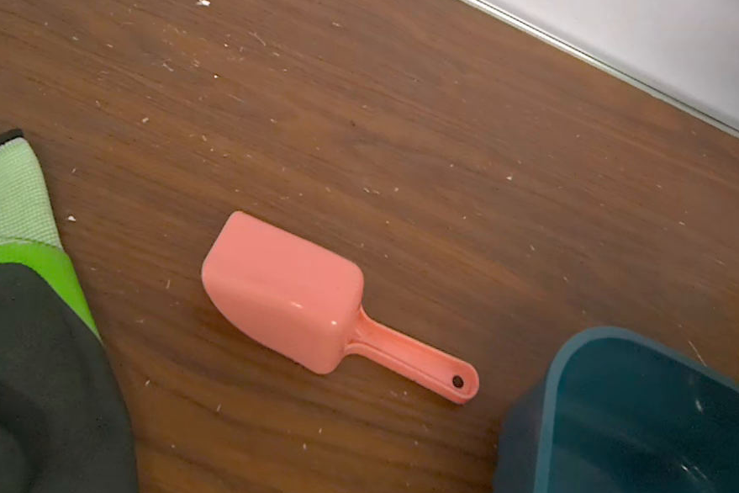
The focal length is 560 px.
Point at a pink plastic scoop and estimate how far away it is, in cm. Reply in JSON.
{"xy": [283, 287], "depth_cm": 26.7}
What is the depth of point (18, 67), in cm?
32.1
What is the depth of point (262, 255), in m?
0.273
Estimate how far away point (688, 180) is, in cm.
48.0
